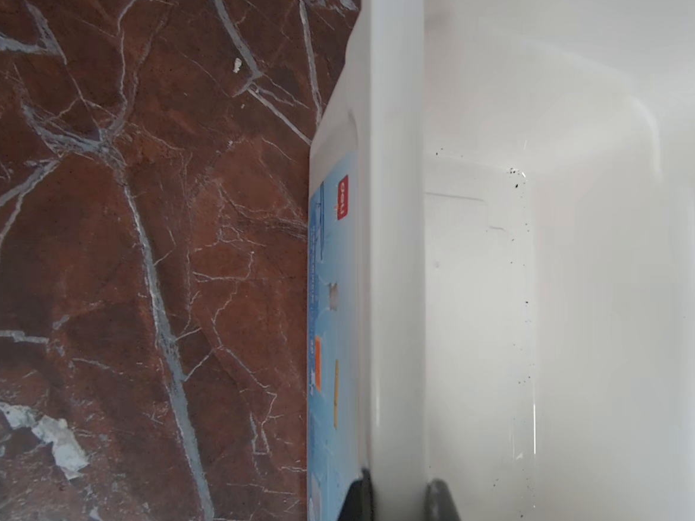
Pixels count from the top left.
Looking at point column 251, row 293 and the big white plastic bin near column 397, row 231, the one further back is point column 251, row 293.
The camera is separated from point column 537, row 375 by 0.295 m.
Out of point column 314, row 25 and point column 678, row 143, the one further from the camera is point column 314, row 25.
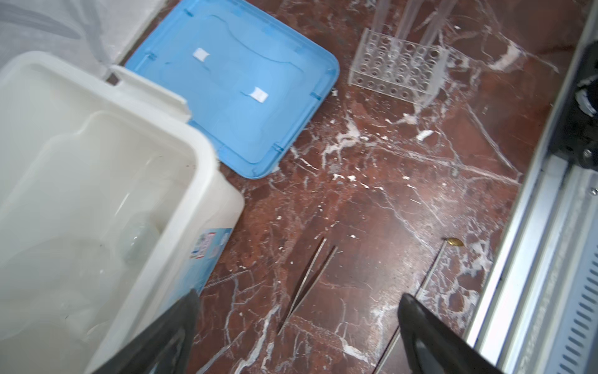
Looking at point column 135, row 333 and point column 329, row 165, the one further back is point column 329, row 165.
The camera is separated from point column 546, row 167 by 0.311 m.
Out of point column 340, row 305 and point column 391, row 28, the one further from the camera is point column 391, row 28.
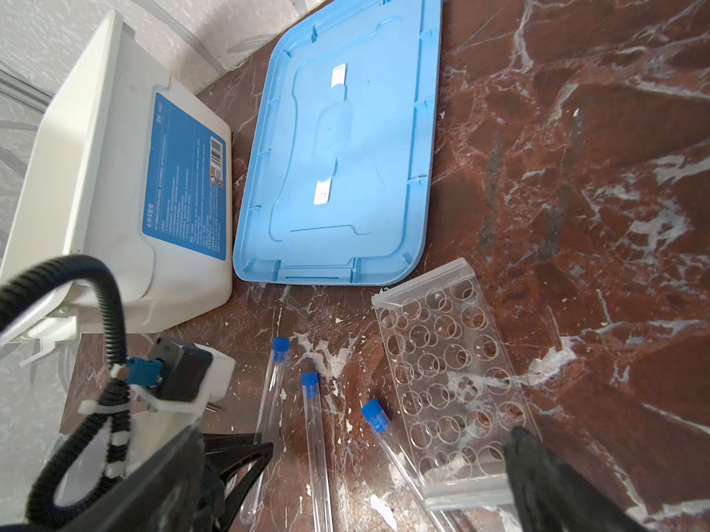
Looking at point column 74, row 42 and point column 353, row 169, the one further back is point column 74, row 42.
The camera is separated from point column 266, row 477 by 0.294 m.
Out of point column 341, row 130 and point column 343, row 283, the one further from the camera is point column 341, row 130.
